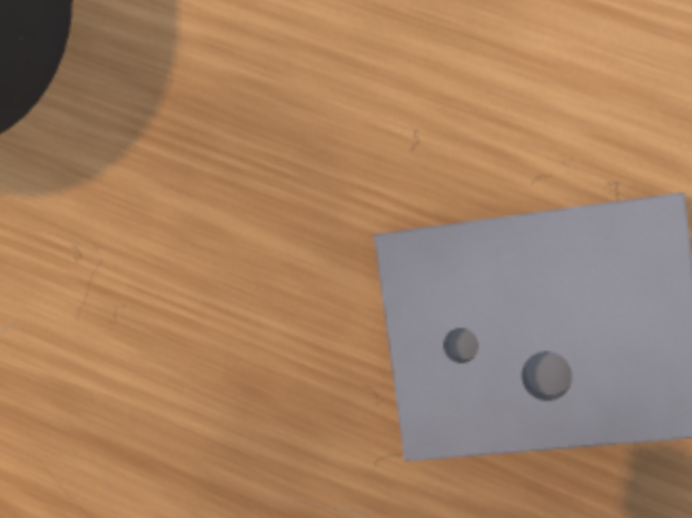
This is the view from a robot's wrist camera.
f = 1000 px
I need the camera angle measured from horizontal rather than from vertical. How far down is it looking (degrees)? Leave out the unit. 73
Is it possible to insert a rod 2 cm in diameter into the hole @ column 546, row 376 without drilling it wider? No.
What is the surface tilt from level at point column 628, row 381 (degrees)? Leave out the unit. 0
